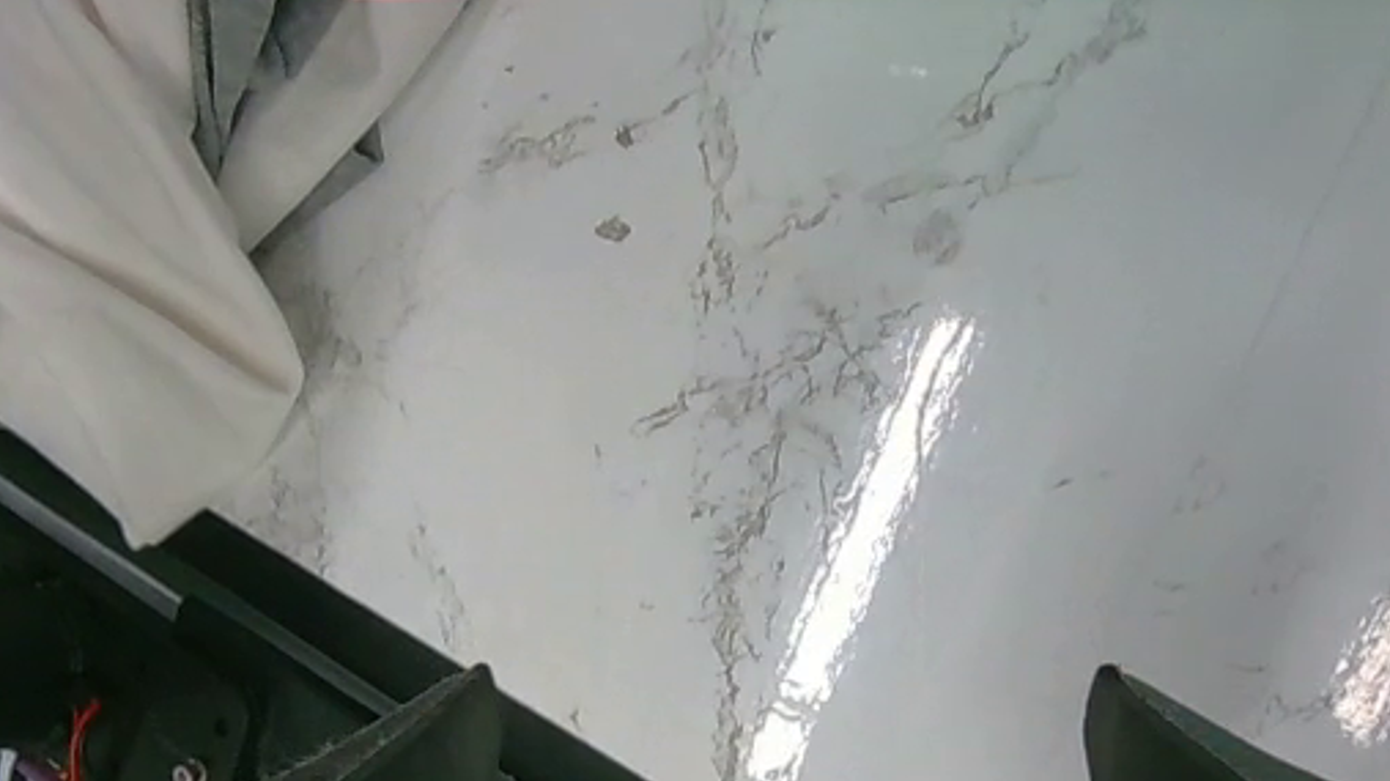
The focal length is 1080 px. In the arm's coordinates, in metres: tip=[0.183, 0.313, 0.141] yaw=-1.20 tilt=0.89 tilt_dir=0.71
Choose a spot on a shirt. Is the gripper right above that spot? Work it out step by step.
Shirt: at (83, 278)
Going straight down, the gripper lands at: (991, 617)
Error right in the image ~ -0.262 m
Error up in the image ~ 0.096 m
Image right, in the arm's axes = (cos(yaw), sin(yaw)) = (cos(-1.20), sin(-1.20)) = (0.362, -0.932)
Image up, in the arm's axes = (-sin(yaw), cos(yaw)) = (0.932, 0.362)
Move = error right * image right + error up * image up = -0.262 * (0.362, -0.932) + 0.096 * (0.932, 0.362) = (-0.005, 0.279) m
New position = tip + move = (0.183, 0.313) + (-0.005, 0.279) = (0.178, 0.592) m
Length of the move = sqrt((-0.005)**2 + 0.279**2) = 0.279 m
Lined up (within 0.02 m)? 0.279 >= 0.02, so no
